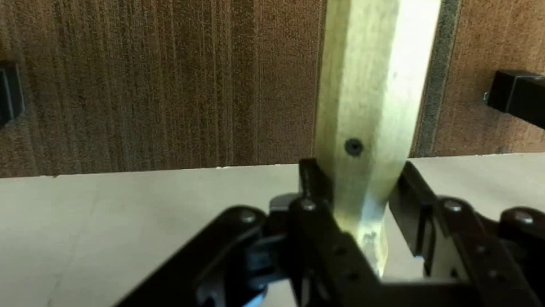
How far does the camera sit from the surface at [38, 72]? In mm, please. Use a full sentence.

The surface at [38, 72] lies at roughly 870 mm from the camera.

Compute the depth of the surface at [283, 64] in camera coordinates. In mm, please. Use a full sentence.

Along the camera's viewing axis, the surface at [283, 64] is 988 mm out.

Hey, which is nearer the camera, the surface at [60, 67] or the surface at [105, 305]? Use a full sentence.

Of the surface at [60, 67] and the surface at [105, 305], the one in front from the camera's view is the surface at [105, 305].

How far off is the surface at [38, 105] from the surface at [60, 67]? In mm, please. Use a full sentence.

The Euclidean distance from the surface at [60, 67] to the surface at [38, 105] measures 99 mm.

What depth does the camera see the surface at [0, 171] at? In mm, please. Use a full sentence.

In this image, the depth of the surface at [0, 171] is roughly 943 mm.

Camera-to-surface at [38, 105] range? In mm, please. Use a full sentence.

The estimated depth of the surface at [38, 105] from the camera is 897 mm.

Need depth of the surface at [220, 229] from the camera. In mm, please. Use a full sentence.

Seen from the camera, the surface at [220, 229] lies at a depth of 113 mm.

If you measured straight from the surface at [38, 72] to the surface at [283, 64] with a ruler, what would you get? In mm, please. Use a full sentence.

As the crow flies, the surface at [38, 72] to the surface at [283, 64] is 530 mm.

